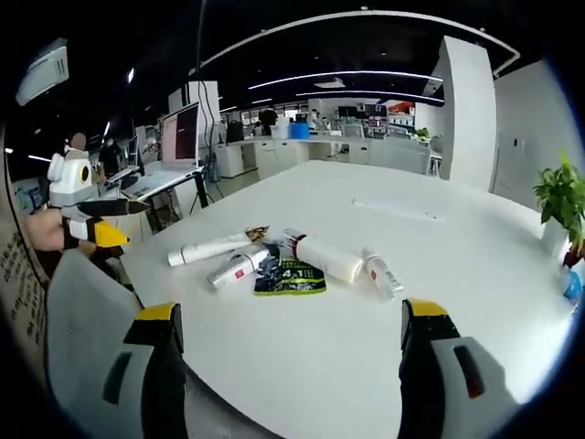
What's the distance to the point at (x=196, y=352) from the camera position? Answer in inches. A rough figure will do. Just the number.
7

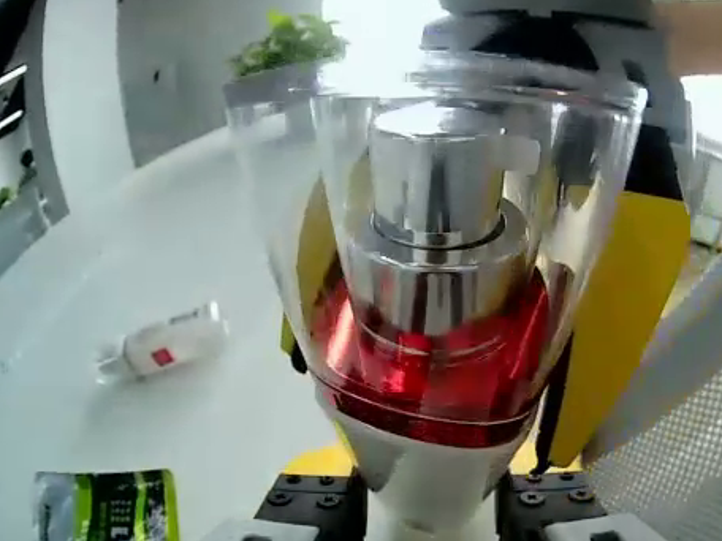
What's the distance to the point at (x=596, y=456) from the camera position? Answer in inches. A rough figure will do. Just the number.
5

